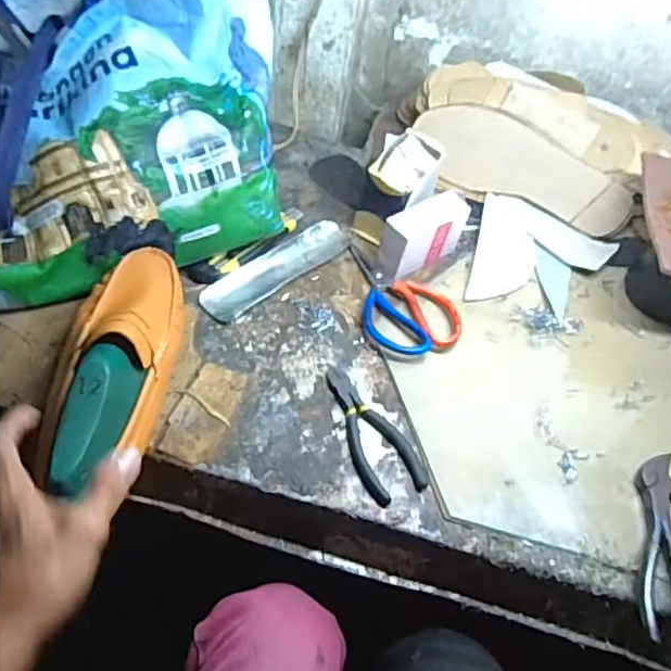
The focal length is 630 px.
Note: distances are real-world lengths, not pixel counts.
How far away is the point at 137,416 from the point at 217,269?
226mm

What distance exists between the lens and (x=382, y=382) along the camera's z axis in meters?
0.661

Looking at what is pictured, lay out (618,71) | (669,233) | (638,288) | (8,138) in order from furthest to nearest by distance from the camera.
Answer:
(618,71), (638,288), (669,233), (8,138)

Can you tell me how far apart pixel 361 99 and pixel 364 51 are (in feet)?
0.258

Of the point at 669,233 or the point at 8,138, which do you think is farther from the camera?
the point at 669,233

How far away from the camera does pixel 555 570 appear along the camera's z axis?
1.830 ft

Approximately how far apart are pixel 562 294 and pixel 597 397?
0.441 feet

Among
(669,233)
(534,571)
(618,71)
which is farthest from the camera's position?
(618,71)

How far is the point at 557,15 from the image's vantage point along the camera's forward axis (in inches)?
33.97

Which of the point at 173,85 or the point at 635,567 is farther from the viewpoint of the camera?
the point at 173,85

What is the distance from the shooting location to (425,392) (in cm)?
66.5

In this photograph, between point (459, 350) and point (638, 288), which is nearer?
point (459, 350)

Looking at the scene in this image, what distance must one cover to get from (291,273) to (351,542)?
0.314m

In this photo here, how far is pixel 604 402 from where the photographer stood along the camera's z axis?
68.6 centimetres

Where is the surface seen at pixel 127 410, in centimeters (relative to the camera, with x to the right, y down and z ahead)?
(-18.2, 6.9, 52.6)

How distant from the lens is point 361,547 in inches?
23.37

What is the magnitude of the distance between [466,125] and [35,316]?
0.556m

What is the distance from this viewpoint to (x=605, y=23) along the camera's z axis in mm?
853

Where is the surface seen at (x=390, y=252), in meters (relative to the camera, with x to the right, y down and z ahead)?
(0.057, -0.085, 0.735)

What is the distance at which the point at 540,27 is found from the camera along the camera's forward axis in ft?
2.877

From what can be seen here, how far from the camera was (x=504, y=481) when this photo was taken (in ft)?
1.982

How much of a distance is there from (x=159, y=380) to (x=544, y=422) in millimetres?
388

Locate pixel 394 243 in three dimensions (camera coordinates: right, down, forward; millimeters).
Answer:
(61, -94, 729)
